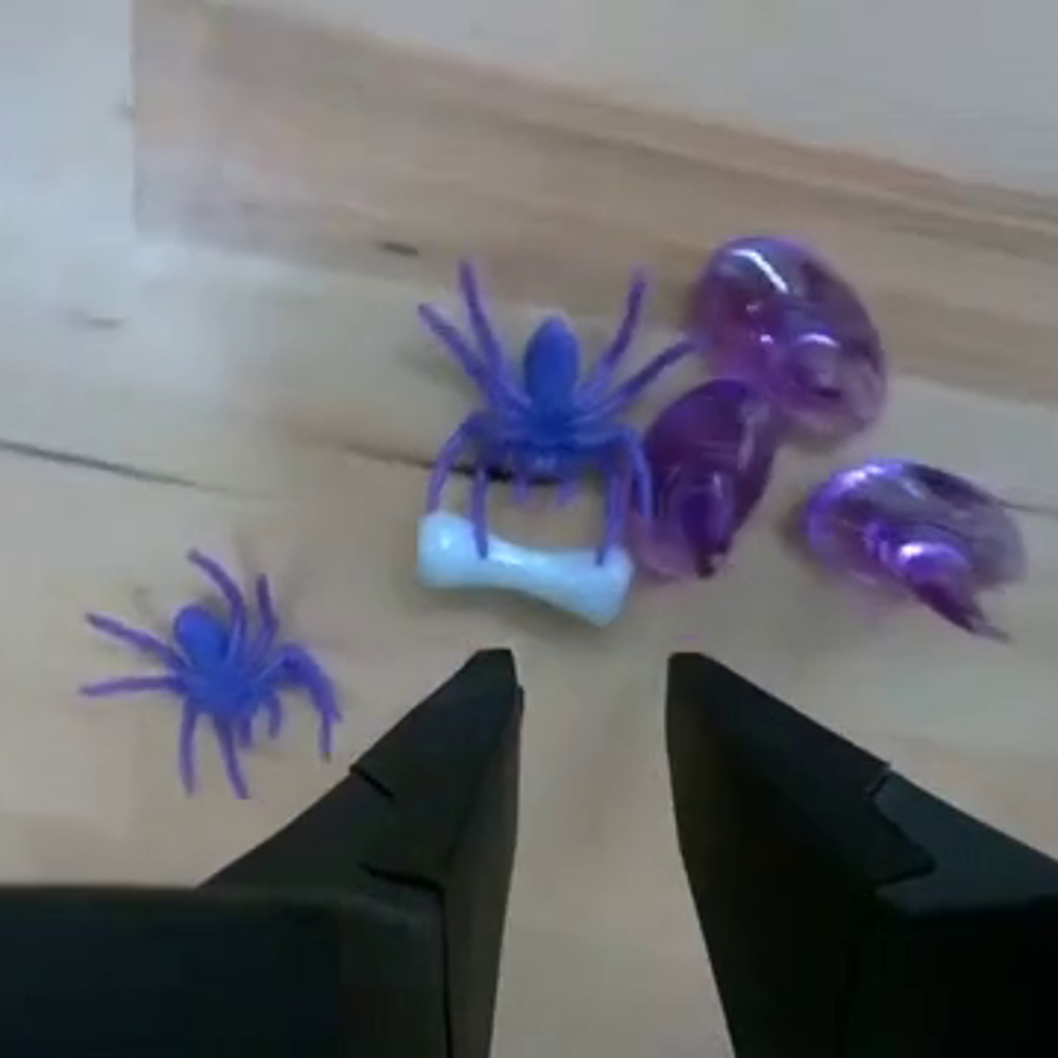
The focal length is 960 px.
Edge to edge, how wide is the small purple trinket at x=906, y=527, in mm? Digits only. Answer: 14
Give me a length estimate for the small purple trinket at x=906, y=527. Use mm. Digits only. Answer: 25
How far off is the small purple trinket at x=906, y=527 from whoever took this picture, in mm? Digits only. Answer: 104
